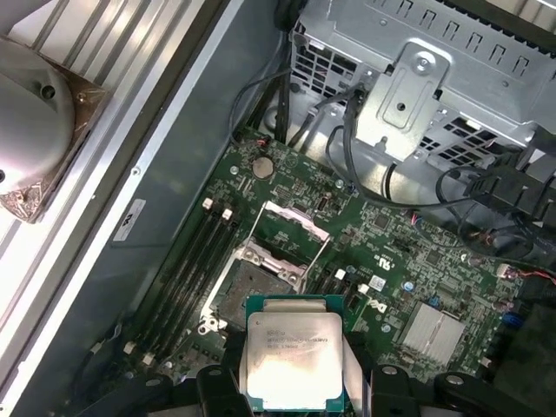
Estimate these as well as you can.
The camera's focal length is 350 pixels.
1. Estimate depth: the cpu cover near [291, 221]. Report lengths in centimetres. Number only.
32.6
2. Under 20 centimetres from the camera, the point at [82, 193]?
no
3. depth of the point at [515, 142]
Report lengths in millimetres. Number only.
251
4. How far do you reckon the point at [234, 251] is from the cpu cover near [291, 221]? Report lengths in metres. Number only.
0.060
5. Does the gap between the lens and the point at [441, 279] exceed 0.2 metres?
yes
